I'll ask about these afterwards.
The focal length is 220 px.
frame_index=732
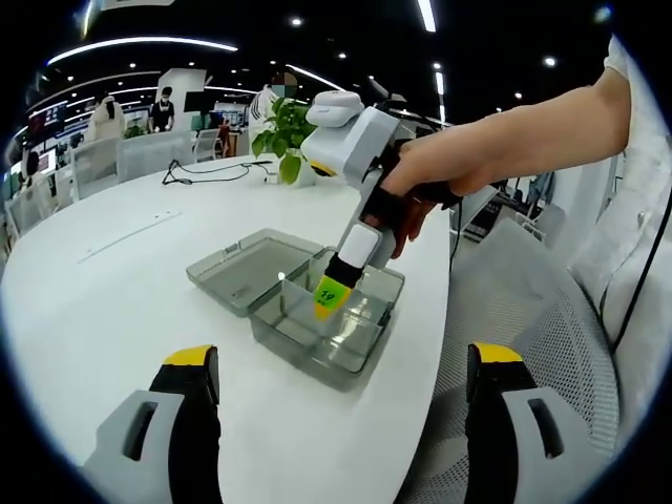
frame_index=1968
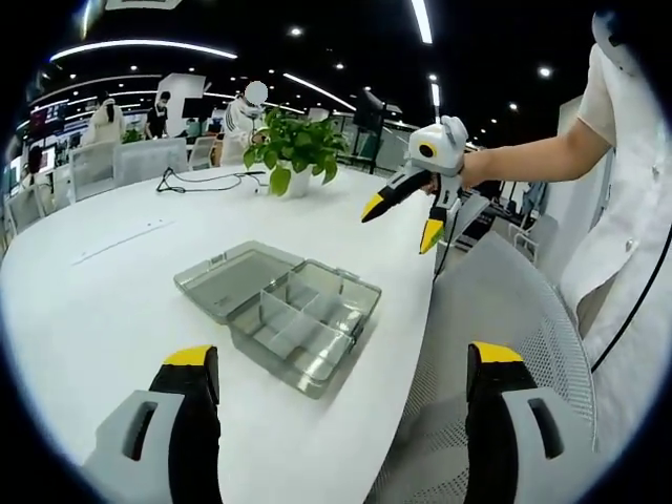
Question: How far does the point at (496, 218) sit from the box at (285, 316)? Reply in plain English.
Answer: The estimated distance from the point at (496, 218) to the box at (285, 316) is 312.0 cm.

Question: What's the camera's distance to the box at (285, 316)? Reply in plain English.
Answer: From where the picture was taken, the box at (285, 316) is about 22.8 cm away.

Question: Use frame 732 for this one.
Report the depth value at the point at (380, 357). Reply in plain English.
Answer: The z-distance from the camera to the point at (380, 357) is 21.4 cm.

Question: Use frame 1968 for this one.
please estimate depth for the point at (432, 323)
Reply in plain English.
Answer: The point at (432, 323) appears at a camera distance of 31.5 cm.

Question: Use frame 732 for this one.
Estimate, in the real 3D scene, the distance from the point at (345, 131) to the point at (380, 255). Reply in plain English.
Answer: In the real scene, the point at (345, 131) and the point at (380, 255) are separated by 10.1 cm, point to point.

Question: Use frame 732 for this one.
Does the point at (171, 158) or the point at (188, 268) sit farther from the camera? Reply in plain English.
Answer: Out of the point at (171, 158) and the point at (188, 268), the one further from the camera is the point at (171, 158).

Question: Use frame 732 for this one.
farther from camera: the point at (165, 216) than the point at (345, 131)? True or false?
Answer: true

